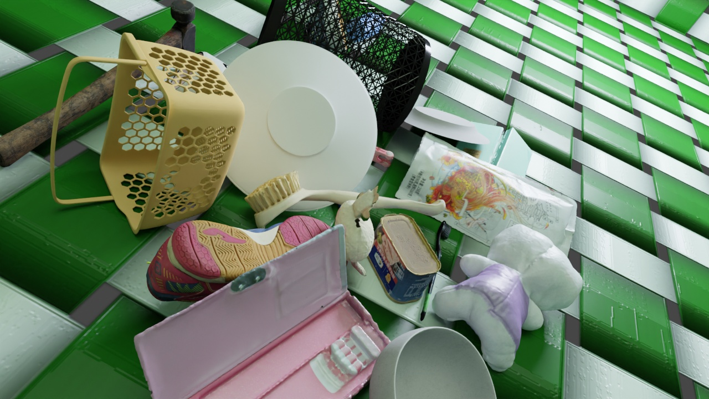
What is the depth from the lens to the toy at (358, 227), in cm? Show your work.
Edges: (370, 190), (362, 275)
Physical size across the line of sight ≈ 9.9 cm
Size in pixels = √((370 - 362)² + (275 - 190)²) = 85 px
Focal length ≈ 510 px
Depth = focal length · physical size / size in pixels = 510 · 9.9 / 85 = 59.4 cm
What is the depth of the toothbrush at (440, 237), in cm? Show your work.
Edges: (448, 224), (419, 320)
Physical size across the line of sight ≈ 13.1 cm
Size in pixels = √((448 - 419)² + (320 - 224)²) = 100 px
Depth = focal length · physical size / size in pixels = 510 · 13.1 / 100 = 66.8 cm
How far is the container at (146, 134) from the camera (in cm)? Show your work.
Edges: (134, 36), (134, 233)
Physical size across the line of sight ≈ 20.9 cm
Size in pixels = 233 - 36 = 197 px
Depth = focal length · physical size / size in pixels = 510 · 20.9 / 197 = 54.1 cm
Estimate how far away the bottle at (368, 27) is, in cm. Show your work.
Edges: (346, 34), (385, 17)
Physical size across the line of sight ≈ 9.2 cm
Size in pixels = √((385 - 346)² + (34 - 17)²) = 43 px
Depth = focal length · physical size / size in pixels = 510 · 9.2 / 43 = 109.1 cm
